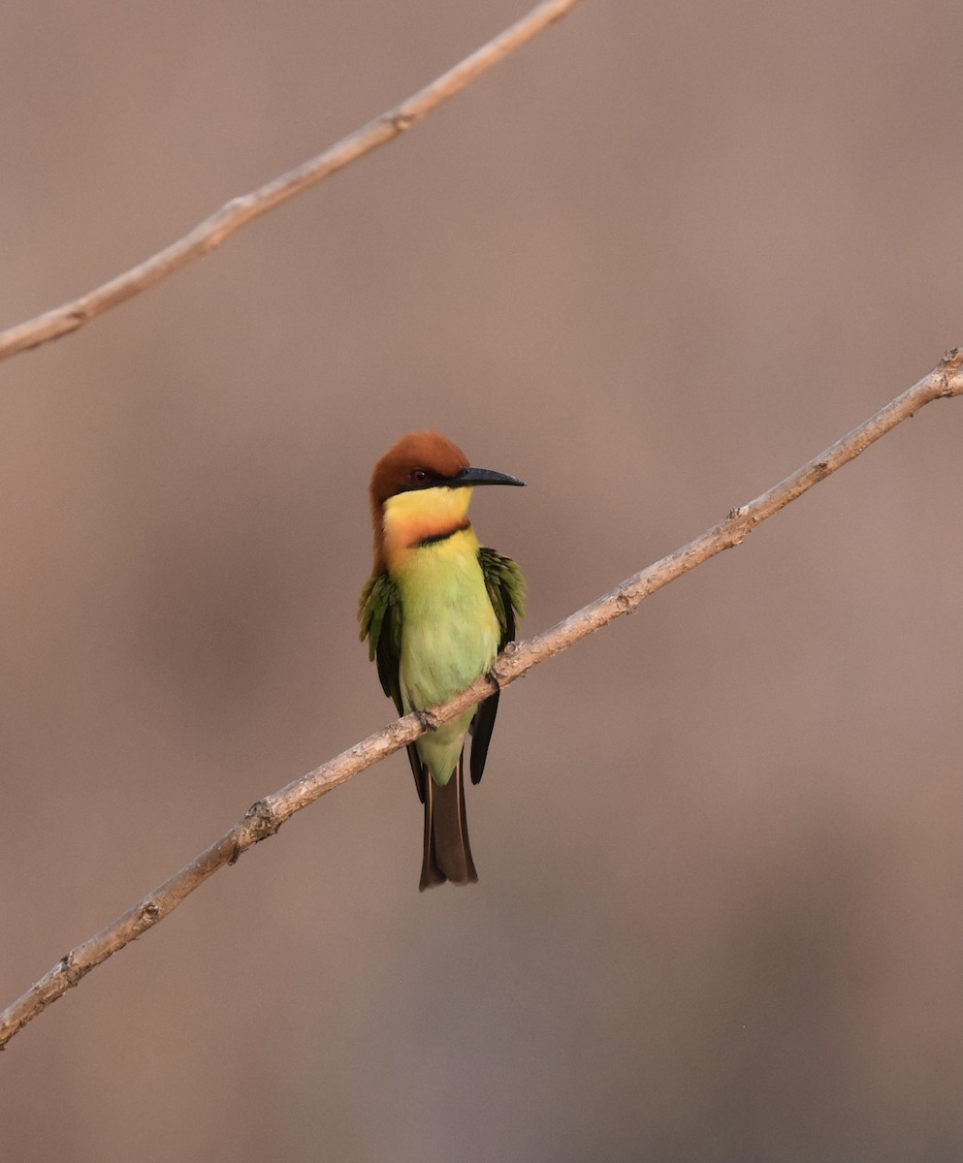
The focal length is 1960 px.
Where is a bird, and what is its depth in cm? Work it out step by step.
Location: (438, 623)
Edges: (425, 431), (453, 882)
Size in the image = √((453 - 425)² + (882 - 431)²) = 452 px
Physical size ≈ 17.5 cm
Distance from the camera = focal length · physical size / size in the image = 1960 · 17.5 / 452 = 75.9 cm
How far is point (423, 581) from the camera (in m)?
0.755
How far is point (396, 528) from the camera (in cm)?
74.8
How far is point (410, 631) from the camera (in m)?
0.761
